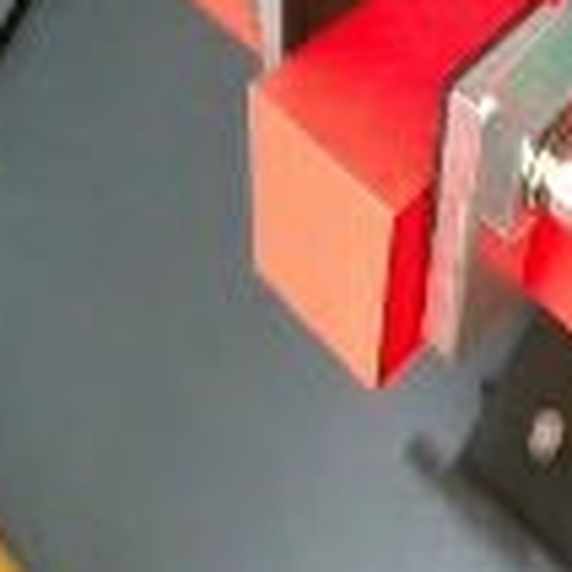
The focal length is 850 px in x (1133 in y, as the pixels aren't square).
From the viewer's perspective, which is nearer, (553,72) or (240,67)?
(553,72)

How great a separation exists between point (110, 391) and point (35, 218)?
8.0 centimetres

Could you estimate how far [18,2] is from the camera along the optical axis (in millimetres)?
430

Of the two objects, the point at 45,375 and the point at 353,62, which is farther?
the point at 45,375

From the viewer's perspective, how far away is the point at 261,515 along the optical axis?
0.310 metres

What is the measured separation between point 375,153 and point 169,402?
214 mm

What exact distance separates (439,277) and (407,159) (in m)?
0.016

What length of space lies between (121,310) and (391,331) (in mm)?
229

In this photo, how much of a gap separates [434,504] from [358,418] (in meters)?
0.037

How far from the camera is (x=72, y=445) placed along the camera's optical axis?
0.351 metres

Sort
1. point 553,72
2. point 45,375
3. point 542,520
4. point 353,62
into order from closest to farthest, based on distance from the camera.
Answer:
point 553,72
point 353,62
point 542,520
point 45,375

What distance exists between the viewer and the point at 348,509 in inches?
11.70

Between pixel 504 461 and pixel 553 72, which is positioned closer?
pixel 553 72

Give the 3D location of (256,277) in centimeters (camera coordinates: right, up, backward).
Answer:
(-1.1, 0.2, -33.7)

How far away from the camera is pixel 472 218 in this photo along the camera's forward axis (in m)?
0.131

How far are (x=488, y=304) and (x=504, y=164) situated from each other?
1.42 inches

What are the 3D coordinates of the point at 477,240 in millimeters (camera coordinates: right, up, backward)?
(31, 5, -136)

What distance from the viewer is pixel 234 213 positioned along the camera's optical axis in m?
0.349

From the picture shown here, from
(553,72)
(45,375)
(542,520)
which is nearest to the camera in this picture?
(553,72)

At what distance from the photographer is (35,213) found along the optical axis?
39.2 cm

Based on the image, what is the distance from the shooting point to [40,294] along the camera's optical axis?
14.87 inches

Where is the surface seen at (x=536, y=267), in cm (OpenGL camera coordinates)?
(4.8, 0.3, -15.8)

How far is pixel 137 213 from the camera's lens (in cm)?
36.8
